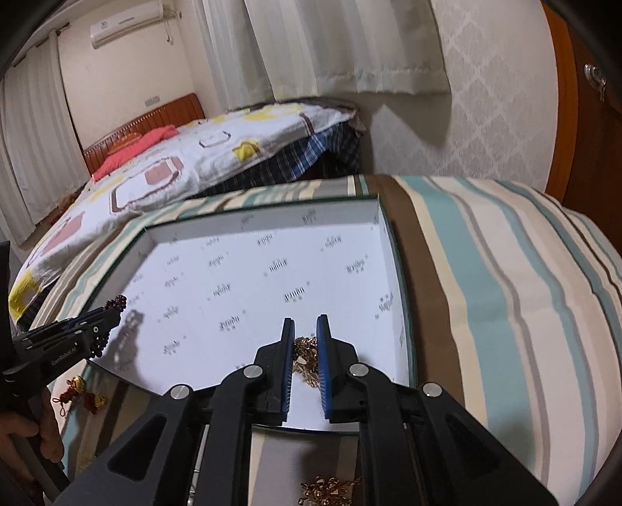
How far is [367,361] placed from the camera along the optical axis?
0.143 metres

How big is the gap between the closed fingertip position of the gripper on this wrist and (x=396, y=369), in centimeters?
6.5

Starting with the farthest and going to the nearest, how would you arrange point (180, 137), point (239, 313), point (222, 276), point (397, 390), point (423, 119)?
point (180, 137)
point (423, 119)
point (222, 276)
point (239, 313)
point (397, 390)

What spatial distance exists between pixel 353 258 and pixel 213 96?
2375 millimetres

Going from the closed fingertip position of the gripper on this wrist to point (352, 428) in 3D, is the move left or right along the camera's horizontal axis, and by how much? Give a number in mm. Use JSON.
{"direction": "right", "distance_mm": 26}

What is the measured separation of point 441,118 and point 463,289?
662 millimetres

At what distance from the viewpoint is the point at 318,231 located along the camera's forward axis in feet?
0.833

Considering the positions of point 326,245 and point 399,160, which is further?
point 399,160

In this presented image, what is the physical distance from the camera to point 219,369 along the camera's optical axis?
0.157m

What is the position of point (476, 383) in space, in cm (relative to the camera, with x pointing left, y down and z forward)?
(-11.1, 7.5, 11.0)

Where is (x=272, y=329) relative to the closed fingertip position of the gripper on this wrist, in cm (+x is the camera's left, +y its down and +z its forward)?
(2.5, 1.1, 4.7)

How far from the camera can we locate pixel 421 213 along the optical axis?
0.777 feet

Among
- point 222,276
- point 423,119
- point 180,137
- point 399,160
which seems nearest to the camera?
point 222,276

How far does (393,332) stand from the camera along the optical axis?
0.154m

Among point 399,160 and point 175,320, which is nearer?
point 175,320

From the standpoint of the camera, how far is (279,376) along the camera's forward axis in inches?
2.85

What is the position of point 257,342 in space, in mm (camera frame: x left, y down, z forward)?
(35, 57, 170)

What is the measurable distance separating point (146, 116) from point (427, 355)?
9.234ft

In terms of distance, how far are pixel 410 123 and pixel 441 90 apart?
0.188 m

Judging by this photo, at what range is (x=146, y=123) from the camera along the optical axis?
1.721 meters

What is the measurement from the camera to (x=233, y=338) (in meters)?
0.176

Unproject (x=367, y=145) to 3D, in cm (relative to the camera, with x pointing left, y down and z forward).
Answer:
(-25.5, -48.4, 84.2)

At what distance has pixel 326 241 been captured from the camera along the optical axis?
24.0cm

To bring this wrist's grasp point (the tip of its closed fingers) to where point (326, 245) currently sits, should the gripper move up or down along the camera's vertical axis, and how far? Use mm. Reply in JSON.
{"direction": "up", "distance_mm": 57}

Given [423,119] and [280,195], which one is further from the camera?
[423,119]

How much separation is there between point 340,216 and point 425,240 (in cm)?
9.3

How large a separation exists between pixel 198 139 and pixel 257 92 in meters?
0.529
